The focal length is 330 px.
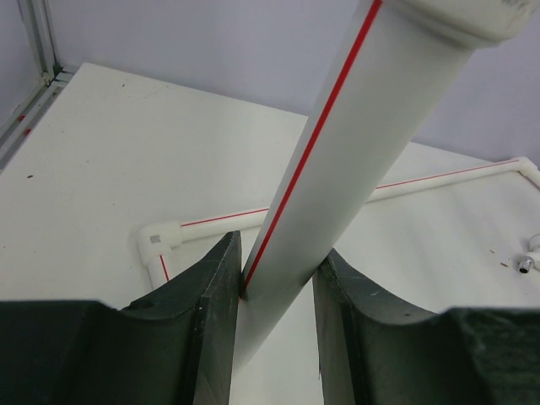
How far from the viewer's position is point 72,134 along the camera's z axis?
47.9cm

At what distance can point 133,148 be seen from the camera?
0.496 meters

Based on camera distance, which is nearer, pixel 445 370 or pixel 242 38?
pixel 445 370

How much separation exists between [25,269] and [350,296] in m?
0.383

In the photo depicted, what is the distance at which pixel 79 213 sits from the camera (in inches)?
15.77

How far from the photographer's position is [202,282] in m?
0.092

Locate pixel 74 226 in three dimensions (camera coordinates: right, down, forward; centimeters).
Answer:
(-23.7, 2.8, 38.8)

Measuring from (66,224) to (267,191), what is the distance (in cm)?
27.4

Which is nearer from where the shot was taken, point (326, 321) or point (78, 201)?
point (326, 321)

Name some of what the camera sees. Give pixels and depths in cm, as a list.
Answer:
- pipe [337,153]: 7.9 cm

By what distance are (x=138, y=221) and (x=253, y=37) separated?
0.383m

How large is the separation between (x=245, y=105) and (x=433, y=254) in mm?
436

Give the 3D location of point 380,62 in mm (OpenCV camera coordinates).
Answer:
(21, -27, 63)

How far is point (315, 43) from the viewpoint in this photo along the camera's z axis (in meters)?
0.595

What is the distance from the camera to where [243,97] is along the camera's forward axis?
0.671 meters

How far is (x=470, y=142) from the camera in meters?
0.779

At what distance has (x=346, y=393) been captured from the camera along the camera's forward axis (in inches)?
2.95

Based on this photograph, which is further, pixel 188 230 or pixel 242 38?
pixel 242 38
